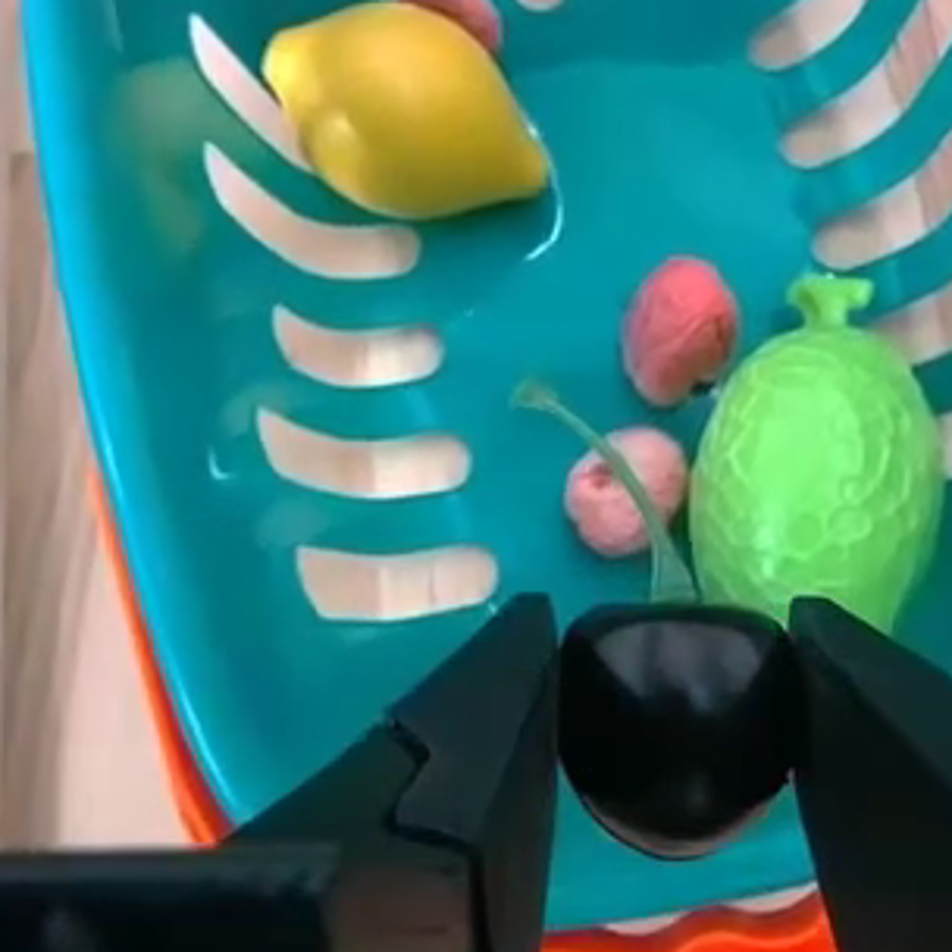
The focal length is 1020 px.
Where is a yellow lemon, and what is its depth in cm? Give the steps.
Location: (389, 82)
Endpoints: (348, 8), (453, 211)
Span in pixels = √((453 − 348)² + (211 − 8)²) = 229 px
True span ≈ 4.5 cm
Depth = focal length × true span ÷ span in pixels = 1020 × 4.5 ÷ 229 = 20.0 cm
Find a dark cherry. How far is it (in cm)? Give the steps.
Location: (674, 671)
Endpoints: (677, 605), (677, 856)
Span in pixels = 856 − 605 = 251 px
True span ≈ 2.3 cm
Depth = focal length × true span ÷ span in pixels = 1020 × 2.3 ÷ 251 = 9.3 cm
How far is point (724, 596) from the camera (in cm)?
18.8
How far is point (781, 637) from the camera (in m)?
0.098
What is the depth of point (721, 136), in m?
0.239
